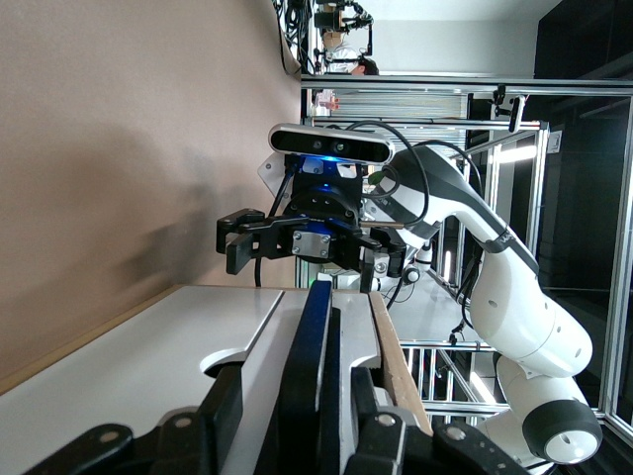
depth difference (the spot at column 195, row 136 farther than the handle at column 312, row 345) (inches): 12
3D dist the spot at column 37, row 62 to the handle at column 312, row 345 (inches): 9
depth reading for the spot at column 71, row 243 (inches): 10
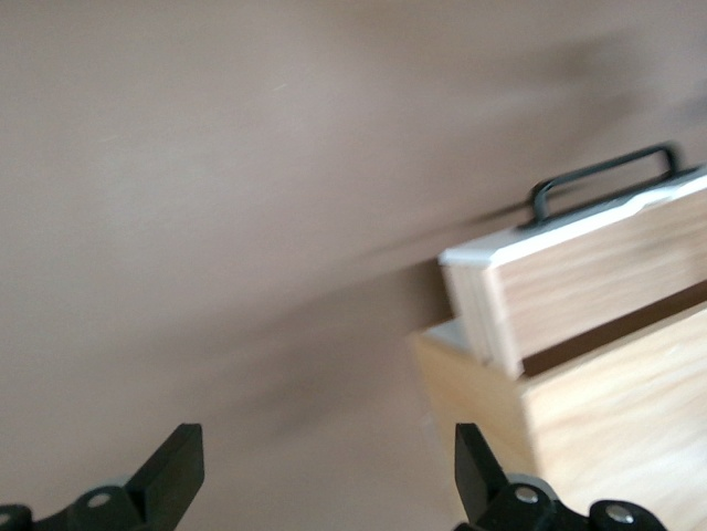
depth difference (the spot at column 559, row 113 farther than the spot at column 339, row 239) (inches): 3
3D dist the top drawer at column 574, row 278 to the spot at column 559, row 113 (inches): 10
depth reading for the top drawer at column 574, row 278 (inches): 16
